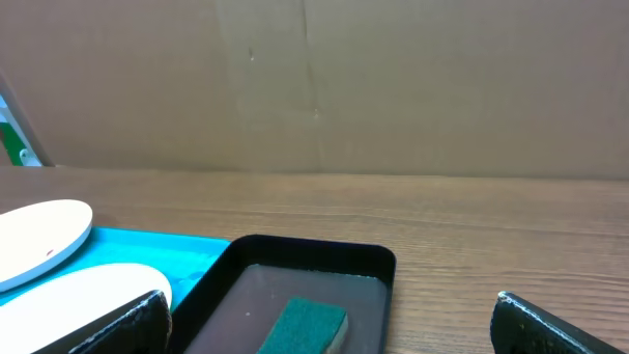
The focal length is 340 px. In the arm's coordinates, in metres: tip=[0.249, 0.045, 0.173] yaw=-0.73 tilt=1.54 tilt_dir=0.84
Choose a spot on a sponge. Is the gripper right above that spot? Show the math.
Sponge: pixel (301, 348)
Where the gripper would land: below the image
Error right in the image ≈ -0.033 m
Error up in the image ≈ 0.112 m
Image right, in the arm's axes = (cos(yaw), sin(yaw)) = (cos(-0.73), sin(-0.73)) = (0.745, -0.667)
Image up, in the arm's axes = (-sin(yaw), cos(yaw)) = (0.667, 0.745)
Move = error right × image right + error up × image up = -0.033 × (0.745, -0.667) + 0.112 × (0.667, 0.745) = (0.050, 0.105) m
Goal = tip + move = (0.249, 0.045) + (0.050, 0.105) = (0.299, 0.150) m
Length of the move = √(0.050² + 0.105²) = 0.116 m
Lined up (within 0.02 m)? 0.116 ≥ 0.02, so no
